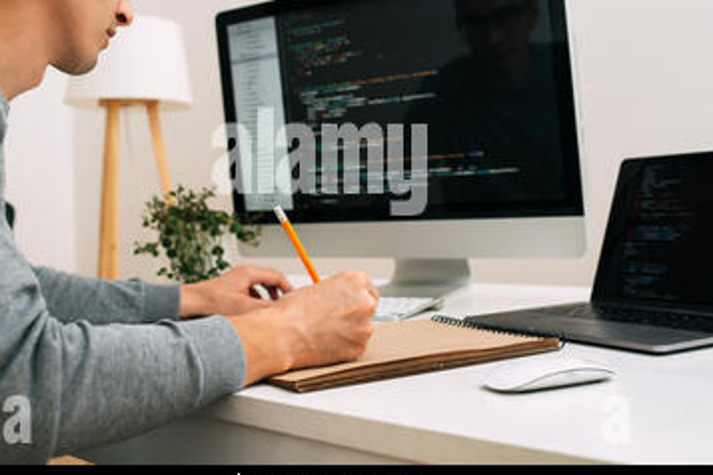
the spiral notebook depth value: 1.0 m
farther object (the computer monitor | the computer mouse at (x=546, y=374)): The computer monitor
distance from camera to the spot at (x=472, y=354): 1.0 m
